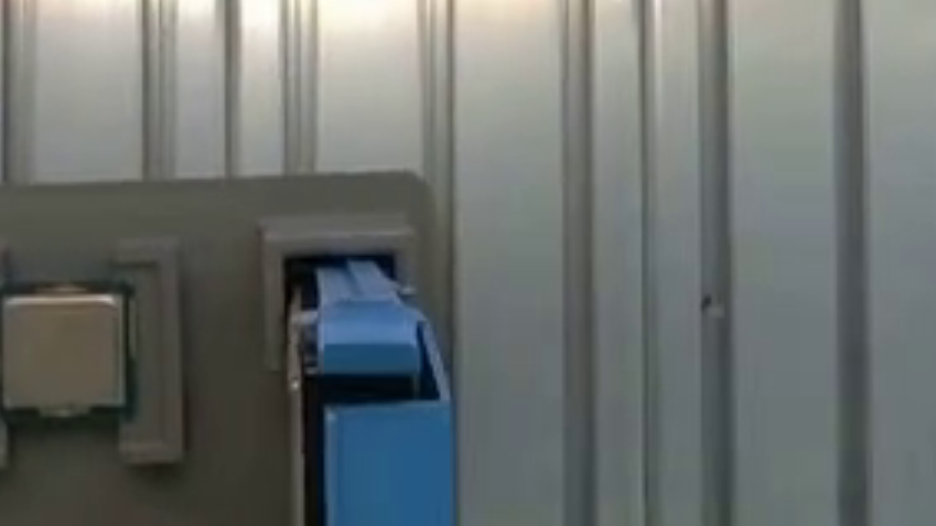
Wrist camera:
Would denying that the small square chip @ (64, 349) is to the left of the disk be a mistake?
yes
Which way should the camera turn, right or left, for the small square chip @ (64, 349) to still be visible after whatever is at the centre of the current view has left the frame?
left
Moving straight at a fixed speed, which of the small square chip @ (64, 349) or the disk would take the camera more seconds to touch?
the small square chip
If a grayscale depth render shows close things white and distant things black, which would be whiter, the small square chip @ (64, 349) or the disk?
the disk
